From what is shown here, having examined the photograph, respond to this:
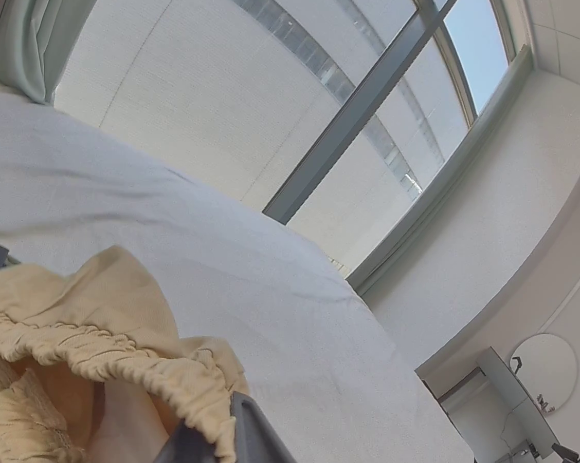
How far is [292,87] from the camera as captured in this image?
1.318m

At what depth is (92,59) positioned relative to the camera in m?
0.781

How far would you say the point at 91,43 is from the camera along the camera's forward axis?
29.36 inches

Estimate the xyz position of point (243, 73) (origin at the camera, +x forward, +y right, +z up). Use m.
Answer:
(1.154, -0.181, 0.747)

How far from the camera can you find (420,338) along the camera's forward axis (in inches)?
74.52

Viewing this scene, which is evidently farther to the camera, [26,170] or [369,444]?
[369,444]

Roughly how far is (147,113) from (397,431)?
4.698 feet

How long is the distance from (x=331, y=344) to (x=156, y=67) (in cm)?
122.5

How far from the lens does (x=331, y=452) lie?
0.361 metres

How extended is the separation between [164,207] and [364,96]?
4.293 feet

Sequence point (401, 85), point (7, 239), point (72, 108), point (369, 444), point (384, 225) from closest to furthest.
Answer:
point (7, 239), point (369, 444), point (72, 108), point (401, 85), point (384, 225)

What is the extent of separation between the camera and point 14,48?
0.450 metres

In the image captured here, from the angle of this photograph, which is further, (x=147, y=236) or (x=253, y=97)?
(x=253, y=97)

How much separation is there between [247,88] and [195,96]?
0.257m

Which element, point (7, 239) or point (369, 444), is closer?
point (7, 239)

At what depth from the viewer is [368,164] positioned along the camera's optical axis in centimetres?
174.5

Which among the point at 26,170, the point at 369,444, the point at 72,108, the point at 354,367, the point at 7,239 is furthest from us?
the point at 72,108

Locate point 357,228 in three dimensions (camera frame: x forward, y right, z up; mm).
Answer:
(2031, 501, 29)

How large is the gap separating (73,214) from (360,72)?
5.319 feet

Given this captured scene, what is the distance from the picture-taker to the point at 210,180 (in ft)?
4.494

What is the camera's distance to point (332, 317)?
0.877 metres

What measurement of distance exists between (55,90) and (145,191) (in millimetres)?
614

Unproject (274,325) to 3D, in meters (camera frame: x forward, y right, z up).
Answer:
(0.563, -0.029, -0.204)
